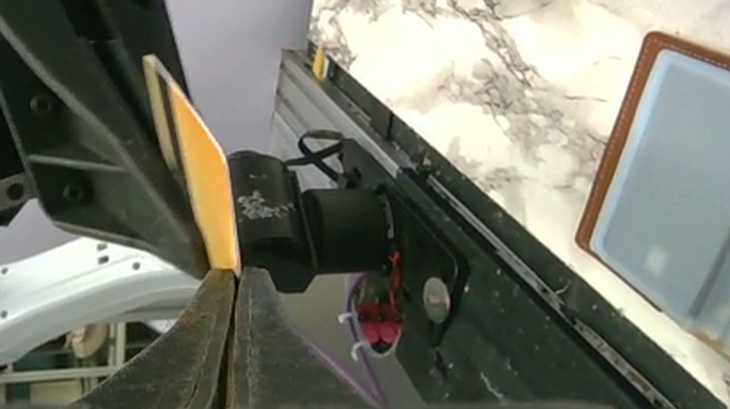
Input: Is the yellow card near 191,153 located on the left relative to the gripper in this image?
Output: yes
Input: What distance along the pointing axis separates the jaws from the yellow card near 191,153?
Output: Looks like 35 mm.
